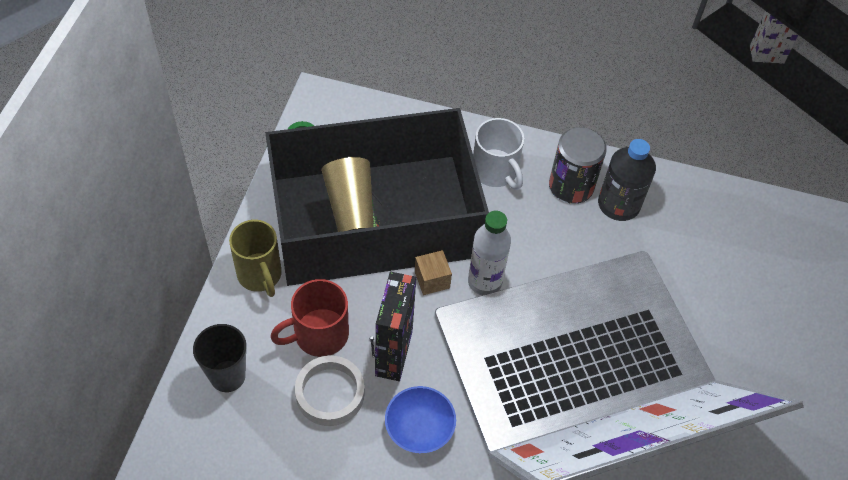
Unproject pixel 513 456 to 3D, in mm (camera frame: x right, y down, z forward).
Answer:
(117, 282, 1321)

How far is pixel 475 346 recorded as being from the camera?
146.2 centimetres

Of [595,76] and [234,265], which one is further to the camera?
[595,76]

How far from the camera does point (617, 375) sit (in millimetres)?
1446

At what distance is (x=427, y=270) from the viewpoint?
1.492 m

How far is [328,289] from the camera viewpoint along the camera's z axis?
4.727ft

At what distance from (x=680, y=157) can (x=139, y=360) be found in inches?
61.79

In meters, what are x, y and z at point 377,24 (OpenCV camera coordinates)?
(-0.140, -0.651, 3.058)

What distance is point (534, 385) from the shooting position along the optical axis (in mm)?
1432

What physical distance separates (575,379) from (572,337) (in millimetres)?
66

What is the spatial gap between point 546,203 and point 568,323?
0.223 m

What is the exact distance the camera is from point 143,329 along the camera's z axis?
210.6cm

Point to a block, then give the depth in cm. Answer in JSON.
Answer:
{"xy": [433, 272], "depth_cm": 149.0}

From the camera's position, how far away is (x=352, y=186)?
1461mm

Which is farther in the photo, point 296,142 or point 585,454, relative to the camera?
point 296,142

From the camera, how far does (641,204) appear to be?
62.46 inches

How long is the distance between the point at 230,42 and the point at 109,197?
1315mm

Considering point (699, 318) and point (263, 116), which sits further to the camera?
point (263, 116)
